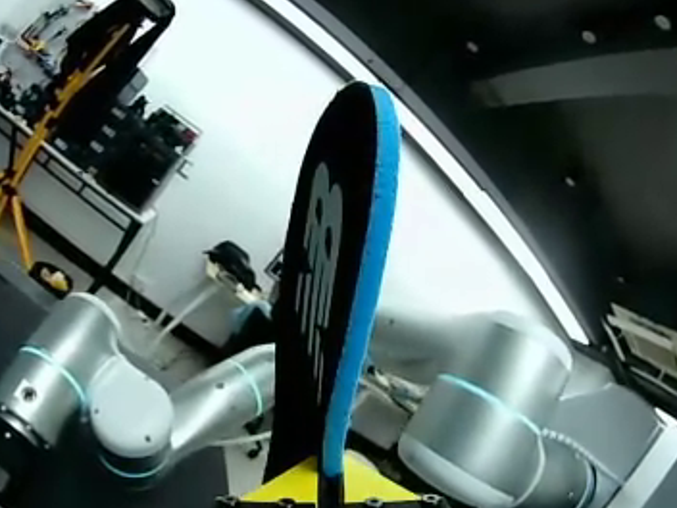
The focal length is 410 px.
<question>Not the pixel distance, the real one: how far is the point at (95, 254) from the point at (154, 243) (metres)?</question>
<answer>0.52 m</answer>
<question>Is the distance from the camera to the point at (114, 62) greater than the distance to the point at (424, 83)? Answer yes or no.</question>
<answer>no</answer>
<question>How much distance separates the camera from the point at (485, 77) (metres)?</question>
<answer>2.68 m</answer>
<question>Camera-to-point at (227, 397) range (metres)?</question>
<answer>0.52 m</answer>
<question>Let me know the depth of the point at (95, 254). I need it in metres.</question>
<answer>2.77 m</answer>
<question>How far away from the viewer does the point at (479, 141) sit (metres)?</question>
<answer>3.18 m</answer>
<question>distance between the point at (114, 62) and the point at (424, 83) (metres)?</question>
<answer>2.22 m</answer>
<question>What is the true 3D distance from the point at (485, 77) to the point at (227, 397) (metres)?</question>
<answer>2.91 m</answer>
